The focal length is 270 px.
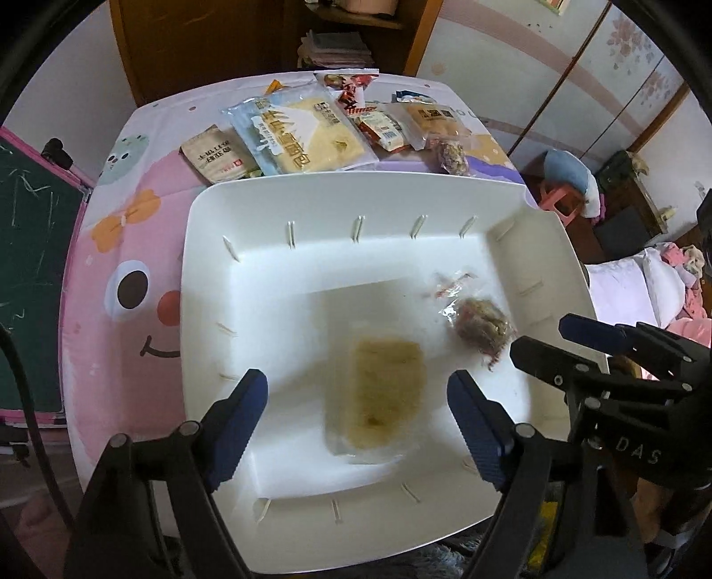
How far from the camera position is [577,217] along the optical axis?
1.412m

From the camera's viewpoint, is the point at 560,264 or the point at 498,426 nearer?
the point at 498,426

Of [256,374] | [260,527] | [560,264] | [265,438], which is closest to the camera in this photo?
[256,374]

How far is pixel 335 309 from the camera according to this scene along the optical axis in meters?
0.231

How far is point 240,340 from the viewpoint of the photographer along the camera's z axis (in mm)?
209

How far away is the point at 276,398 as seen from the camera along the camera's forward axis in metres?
0.200

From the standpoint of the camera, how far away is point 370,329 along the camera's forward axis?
0.230 m

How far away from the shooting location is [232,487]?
0.131m

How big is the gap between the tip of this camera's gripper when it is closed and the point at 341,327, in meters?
0.098

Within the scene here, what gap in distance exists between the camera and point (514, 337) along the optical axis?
0.251 meters

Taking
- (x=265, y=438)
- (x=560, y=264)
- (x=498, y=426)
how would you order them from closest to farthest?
1. (x=498, y=426)
2. (x=265, y=438)
3. (x=560, y=264)

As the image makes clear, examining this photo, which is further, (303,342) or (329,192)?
(303,342)

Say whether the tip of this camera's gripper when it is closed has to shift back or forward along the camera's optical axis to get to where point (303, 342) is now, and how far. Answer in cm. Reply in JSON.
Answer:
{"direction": "forward", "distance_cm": 8.7}

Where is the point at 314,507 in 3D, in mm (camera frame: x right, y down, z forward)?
(-30, 154, 162)

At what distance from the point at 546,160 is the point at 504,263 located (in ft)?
4.876

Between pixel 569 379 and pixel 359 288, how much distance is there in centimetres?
18.2

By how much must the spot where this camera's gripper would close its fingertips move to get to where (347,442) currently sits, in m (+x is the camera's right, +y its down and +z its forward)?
(-0.005, 0.076, 0.067)

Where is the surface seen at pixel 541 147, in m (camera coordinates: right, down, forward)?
(1.096, -0.906, 1.138)

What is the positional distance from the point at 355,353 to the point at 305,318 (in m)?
0.050

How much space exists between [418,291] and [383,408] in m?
0.108

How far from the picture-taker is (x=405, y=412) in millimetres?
209

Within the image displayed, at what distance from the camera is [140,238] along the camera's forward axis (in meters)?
0.225

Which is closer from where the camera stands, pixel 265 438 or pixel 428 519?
pixel 428 519

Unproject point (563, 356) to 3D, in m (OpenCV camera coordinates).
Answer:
(0.099, 0.026, 0.100)

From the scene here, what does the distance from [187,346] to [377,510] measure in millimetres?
165

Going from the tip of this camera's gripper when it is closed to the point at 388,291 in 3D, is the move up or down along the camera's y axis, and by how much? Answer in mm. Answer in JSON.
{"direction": "up", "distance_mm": 44}

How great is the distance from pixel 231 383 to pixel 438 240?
9.25 inches
